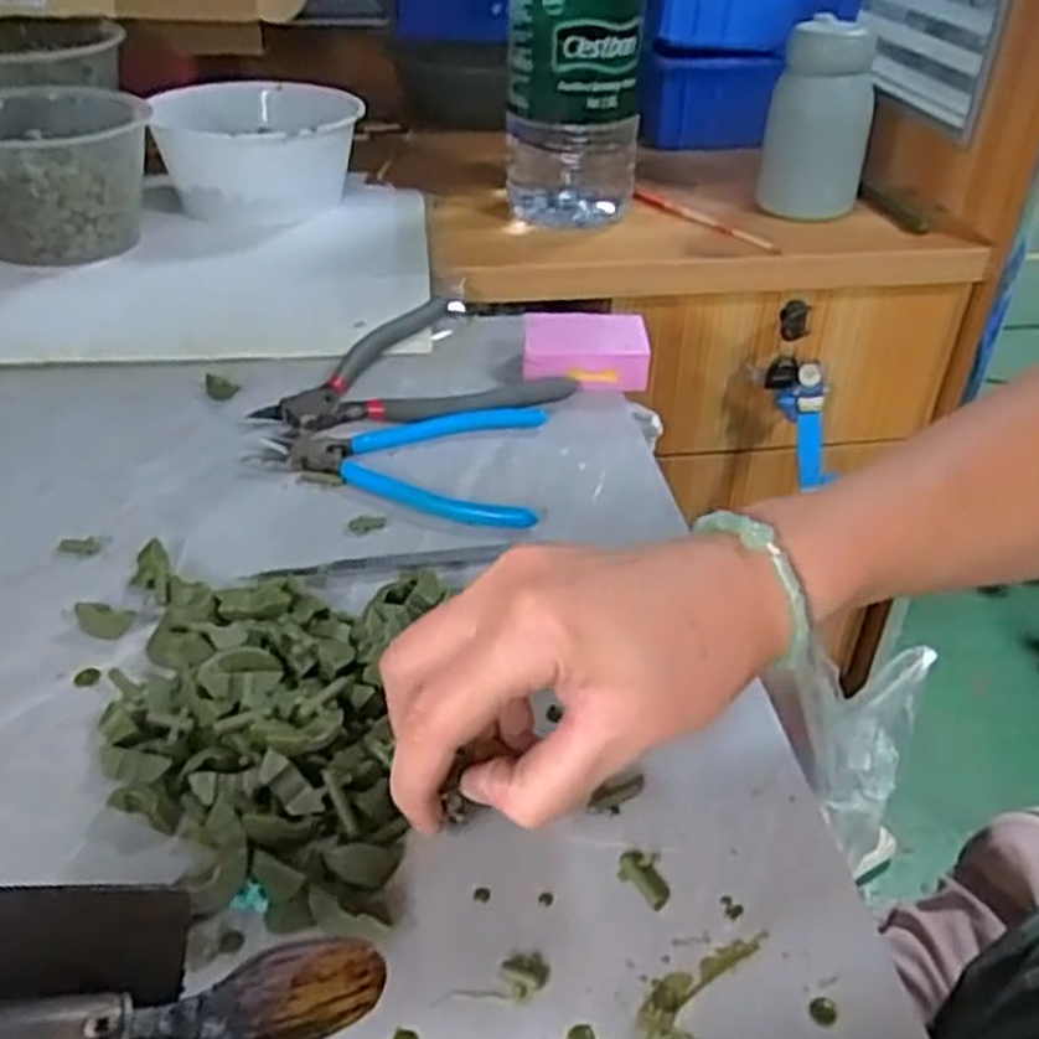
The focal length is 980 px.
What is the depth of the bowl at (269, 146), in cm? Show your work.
Edge pixels: (148, 120), (361, 120)
Physical size across the line of sight ≈ 17.3 cm
Size in pixels = 361 - 148 = 213 px
Distance = focal length × physical size / size in pixels = 980 × 17.3 / 213 = 79.6 cm
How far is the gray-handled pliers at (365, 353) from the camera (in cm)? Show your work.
Edge pixels: (254, 417), (575, 375)
Physical size across the line of sight ≈ 18.7 cm
Size in pixels = √((575 - 254)² + (417 - 375)²) = 324 px
Distance = focal length × physical size / size in pixels = 980 × 18.7 / 324 = 56.6 cm
